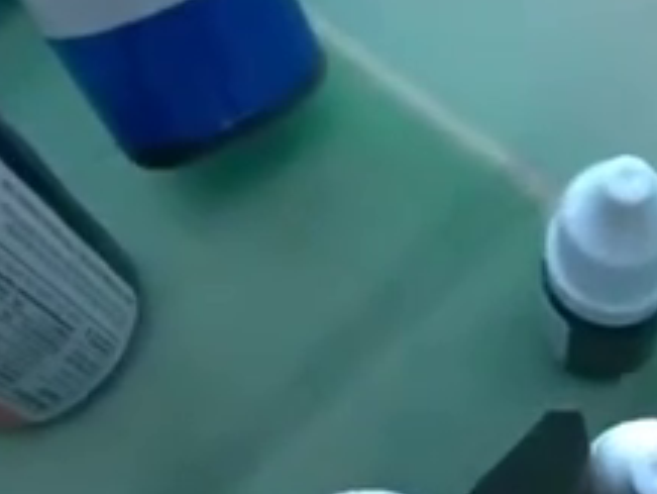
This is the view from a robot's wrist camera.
Given 7 cm, is pixel [458, 371] nearer the camera than that? Return a boolean.
Answer: False
Given 20 cm, is pixel [604, 113] nearer the camera than that? Return a boolean.
Answer: True
Given 4.1 cm, is pixel [591, 450] nearer the camera than that? Return a boolean.
Answer: False
Given 9 cm, is pixel [152, 428] nearer the camera than that? Return a boolean.
Answer: False
Given 8 cm, is pixel [146, 368] nearer the camera than that? Return a boolean.
Answer: False
Given 30 cm, is pixel [346, 443] nearer the camera than that? Return a boolean.
Answer: True
Give the depth of pixel [343, 113] relative to the camera. Report lengths in centimeters.
Answer: 17.4 cm.
